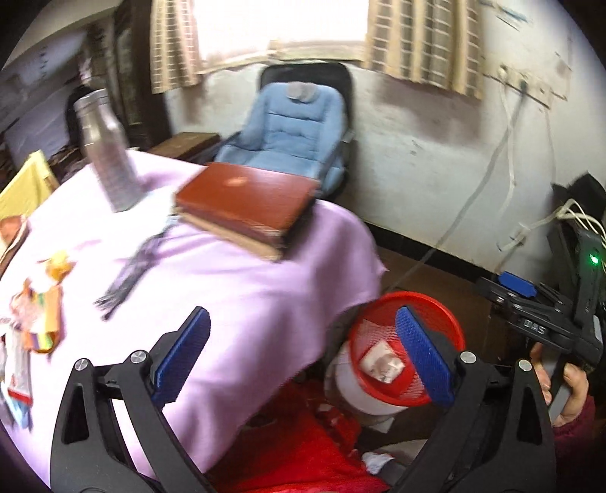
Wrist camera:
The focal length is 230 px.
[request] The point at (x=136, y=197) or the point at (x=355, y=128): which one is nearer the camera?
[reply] point at (x=136, y=197)
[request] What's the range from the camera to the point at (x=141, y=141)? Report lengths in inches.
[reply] 55.3
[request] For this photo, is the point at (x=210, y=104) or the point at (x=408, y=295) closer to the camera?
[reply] point at (x=408, y=295)
